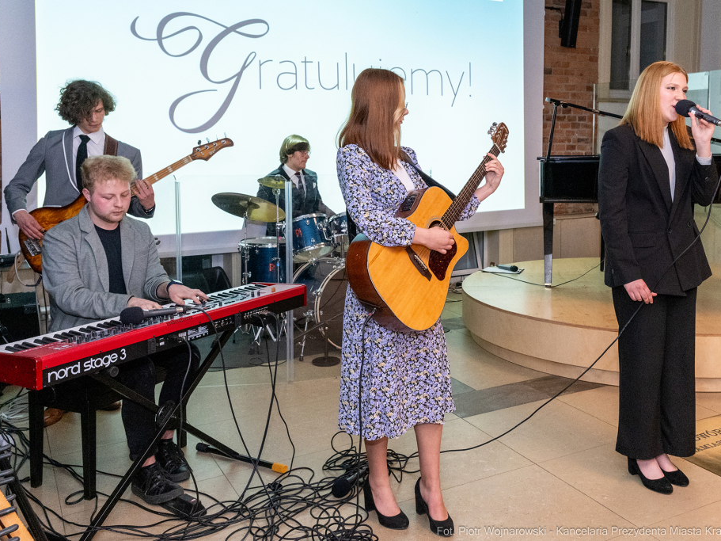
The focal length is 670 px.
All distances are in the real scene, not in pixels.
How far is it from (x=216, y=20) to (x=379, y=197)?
3.19 meters

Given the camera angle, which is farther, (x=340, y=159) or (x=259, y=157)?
(x=259, y=157)

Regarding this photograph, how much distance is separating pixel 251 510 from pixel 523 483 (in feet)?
3.41

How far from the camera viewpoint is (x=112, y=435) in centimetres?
318

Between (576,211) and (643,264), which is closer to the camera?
(643,264)

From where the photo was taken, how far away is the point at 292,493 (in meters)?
2.53

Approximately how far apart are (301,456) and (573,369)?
1764 mm

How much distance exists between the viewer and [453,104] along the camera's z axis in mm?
5955

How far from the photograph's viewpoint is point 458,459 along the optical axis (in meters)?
2.82

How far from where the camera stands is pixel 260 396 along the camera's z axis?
3653 millimetres

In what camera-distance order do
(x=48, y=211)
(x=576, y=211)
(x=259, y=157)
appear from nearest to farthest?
(x=48, y=211)
(x=259, y=157)
(x=576, y=211)

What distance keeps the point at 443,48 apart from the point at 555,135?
1.77 m

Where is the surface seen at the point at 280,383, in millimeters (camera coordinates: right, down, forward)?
(-466, 660, 3897)

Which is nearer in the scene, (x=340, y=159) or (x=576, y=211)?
(x=340, y=159)

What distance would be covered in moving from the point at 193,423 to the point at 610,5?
6.12 metres

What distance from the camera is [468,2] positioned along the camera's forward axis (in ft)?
19.5

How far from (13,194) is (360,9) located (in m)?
2.99

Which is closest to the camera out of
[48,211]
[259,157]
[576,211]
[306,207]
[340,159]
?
[340,159]

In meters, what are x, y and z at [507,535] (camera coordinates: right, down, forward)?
(0.49, 0.88, 2.21)

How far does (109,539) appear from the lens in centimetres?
223

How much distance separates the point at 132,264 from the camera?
8.89ft

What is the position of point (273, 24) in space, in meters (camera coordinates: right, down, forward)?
(-0.65, -1.83, 4.98)

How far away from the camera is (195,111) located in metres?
4.75
